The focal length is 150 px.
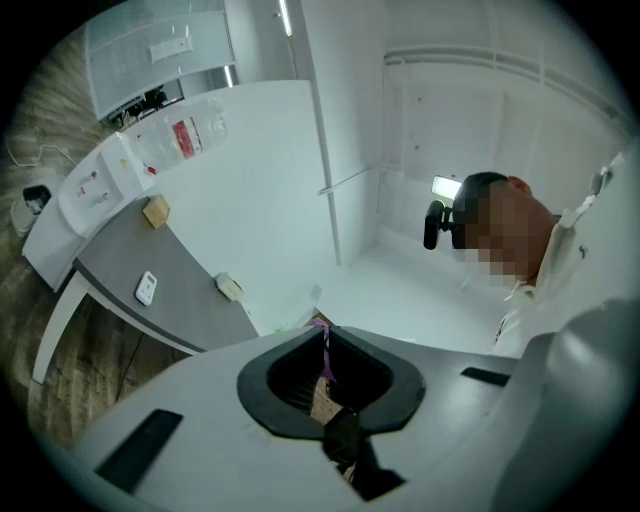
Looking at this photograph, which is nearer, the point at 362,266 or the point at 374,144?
the point at 374,144

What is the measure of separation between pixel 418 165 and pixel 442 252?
1.34 meters

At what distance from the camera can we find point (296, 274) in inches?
68.27

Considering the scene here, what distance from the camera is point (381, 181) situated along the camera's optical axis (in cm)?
203.4

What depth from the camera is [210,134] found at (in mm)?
491

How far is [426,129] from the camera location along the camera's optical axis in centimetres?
131.6

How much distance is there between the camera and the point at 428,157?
1495 millimetres

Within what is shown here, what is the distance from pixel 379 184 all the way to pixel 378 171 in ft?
0.67

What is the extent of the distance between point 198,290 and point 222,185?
0.66 metres

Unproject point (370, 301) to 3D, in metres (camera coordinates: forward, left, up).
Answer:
(2.051, -0.679, -0.709)

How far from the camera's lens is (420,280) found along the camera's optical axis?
2.13m

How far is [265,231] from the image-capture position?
3.983 feet

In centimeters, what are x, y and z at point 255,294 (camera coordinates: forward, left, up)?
(142.4, 68.8, -43.0)

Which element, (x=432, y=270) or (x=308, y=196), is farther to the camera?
(x=432, y=270)

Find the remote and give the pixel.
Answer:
(147,288)

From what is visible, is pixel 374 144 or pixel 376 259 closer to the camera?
pixel 374 144

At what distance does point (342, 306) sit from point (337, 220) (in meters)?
1.20

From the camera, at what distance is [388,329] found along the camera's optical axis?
5.730 ft
